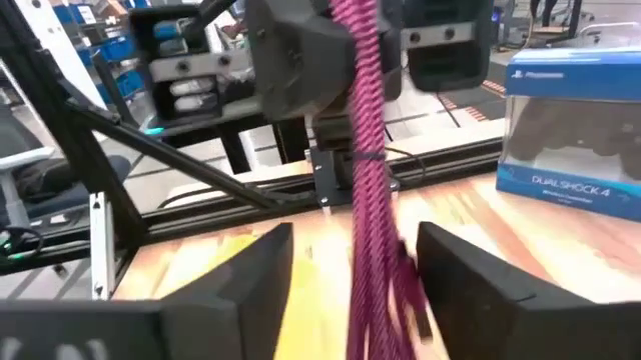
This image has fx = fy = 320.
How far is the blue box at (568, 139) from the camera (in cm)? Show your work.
True size: about 18.9 cm
Edge pixels: (568, 49), (568, 205)
Apparent size = 205 - 49 = 156 px
Distance = focal length * true size / apparent size = 320 * 18.9 / 156 = 38.8 cm
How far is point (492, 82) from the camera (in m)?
3.038
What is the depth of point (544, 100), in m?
0.377
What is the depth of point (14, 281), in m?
1.742
